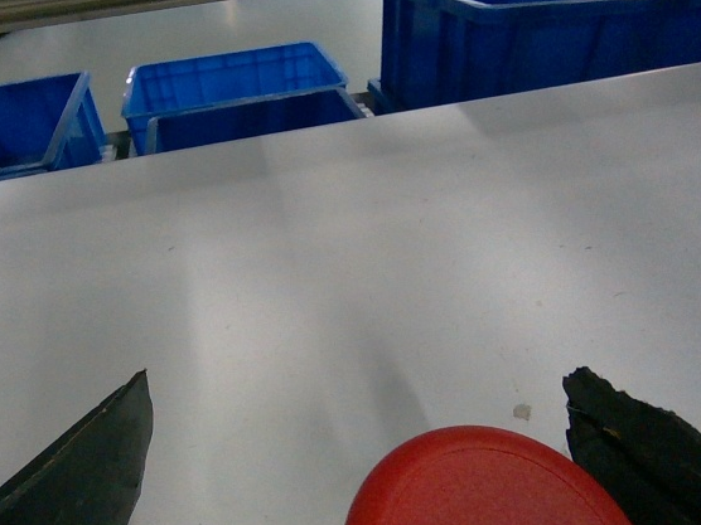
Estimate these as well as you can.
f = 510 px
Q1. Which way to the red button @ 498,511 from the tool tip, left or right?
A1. right

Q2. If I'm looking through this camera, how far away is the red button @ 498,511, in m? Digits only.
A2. 0.066

